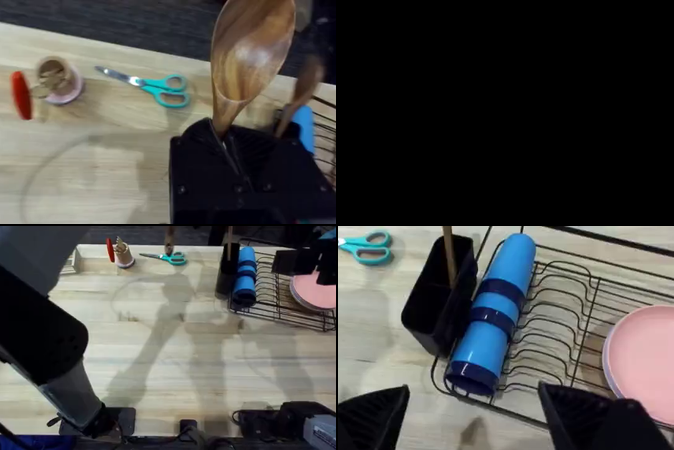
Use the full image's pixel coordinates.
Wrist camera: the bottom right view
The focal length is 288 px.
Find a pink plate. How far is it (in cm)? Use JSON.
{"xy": [663, 364], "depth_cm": 42.9}
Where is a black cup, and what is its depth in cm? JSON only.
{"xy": [439, 293], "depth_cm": 41.5}
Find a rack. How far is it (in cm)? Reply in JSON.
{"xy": [569, 301], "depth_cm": 50.5}
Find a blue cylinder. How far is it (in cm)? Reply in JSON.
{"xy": [495, 313], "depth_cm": 40.7}
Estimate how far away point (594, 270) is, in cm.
52.1
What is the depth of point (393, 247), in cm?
57.2
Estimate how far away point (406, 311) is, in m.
0.384
